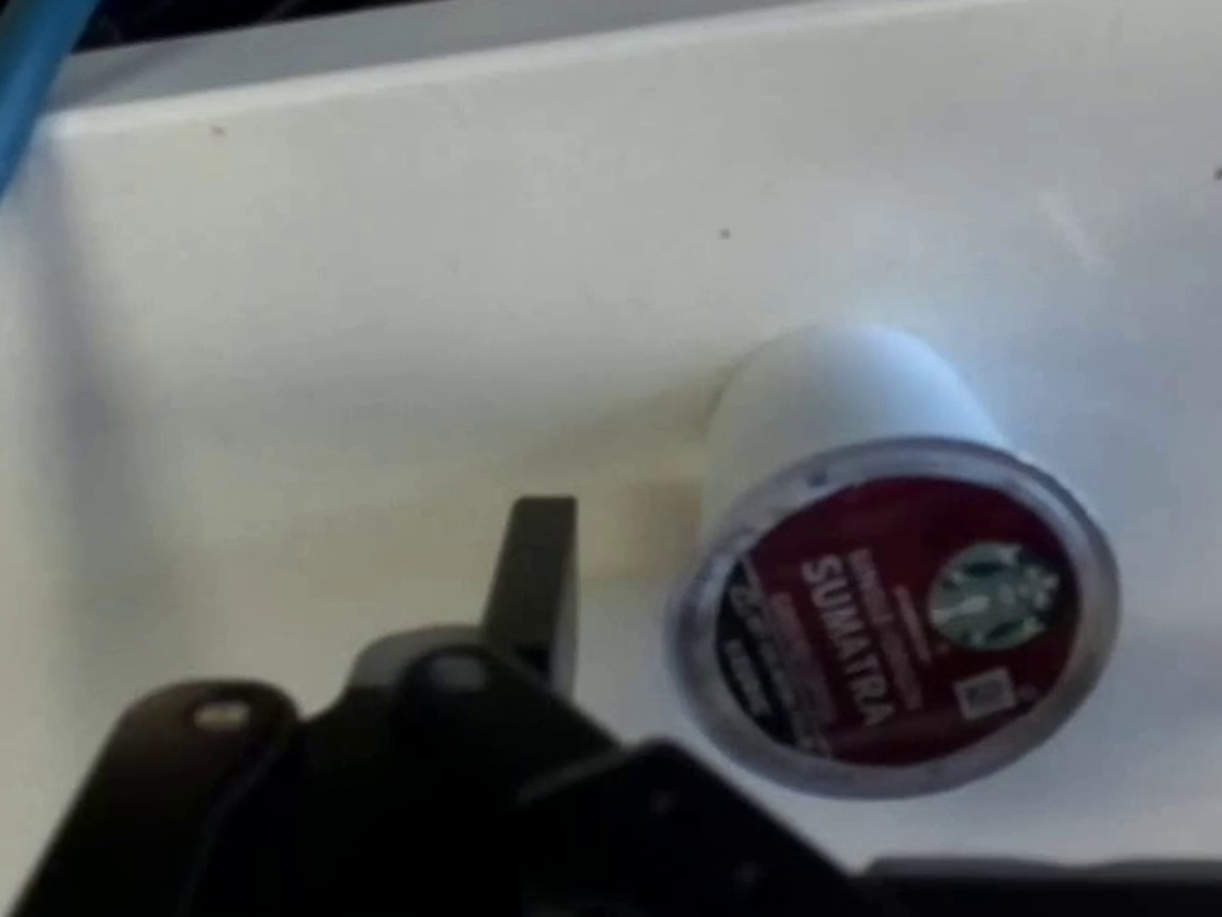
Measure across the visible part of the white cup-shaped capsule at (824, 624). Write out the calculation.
Real size ≈ 4.8 cm
Edge pixels: (709, 737), (1005, 450)
Size in the image = √((1005 − 709)² + (737 − 450)²) = 412 px
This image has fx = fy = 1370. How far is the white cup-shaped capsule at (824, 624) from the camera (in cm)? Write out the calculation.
Depth = focal length × real size ÷ size in the image = 1370 × 4.8 ÷ 412 = 16.0 cm
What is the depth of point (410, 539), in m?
0.202
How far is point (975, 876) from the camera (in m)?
0.097
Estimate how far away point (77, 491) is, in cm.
19.8
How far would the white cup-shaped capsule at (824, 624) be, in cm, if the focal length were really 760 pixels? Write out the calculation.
Depth = focal length × real size ÷ size in the image = 760 × 4.8 ÷ 412 = 8.9 cm
